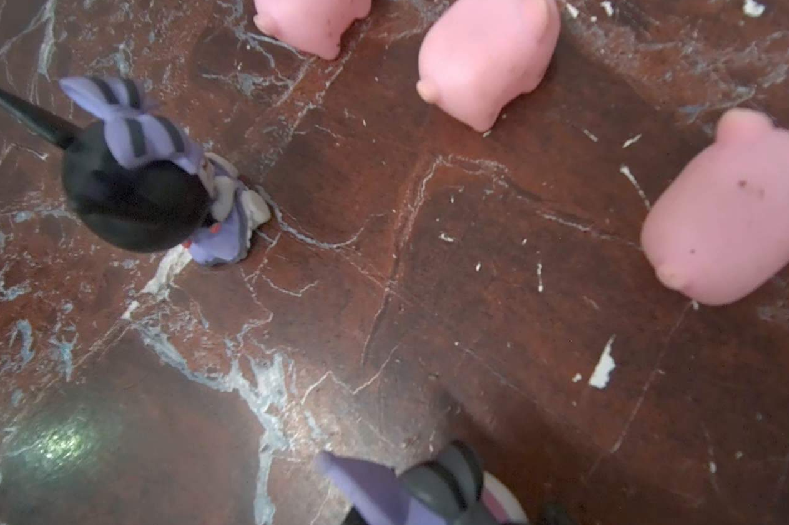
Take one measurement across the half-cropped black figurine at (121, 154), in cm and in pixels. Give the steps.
Actual size ≈ 3.1 cm
Edge pixels: (72, 211), (157, 115)
Size in pixels = √((157 − 72)² + (211 − 115)²) = 128 px
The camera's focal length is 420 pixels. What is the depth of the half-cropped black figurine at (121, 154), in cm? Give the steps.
Depth = focal length × actual size ÷ size in pixels = 420 × 3.1 ÷ 128 = 10.2 cm
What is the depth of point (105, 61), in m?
0.18
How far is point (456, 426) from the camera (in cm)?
11.8
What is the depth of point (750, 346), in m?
0.11
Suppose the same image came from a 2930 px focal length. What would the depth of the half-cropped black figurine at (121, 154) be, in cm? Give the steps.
Depth = focal length × actual size ÷ size in pixels = 2930 × 3.1 ÷ 128 = 71.0 cm
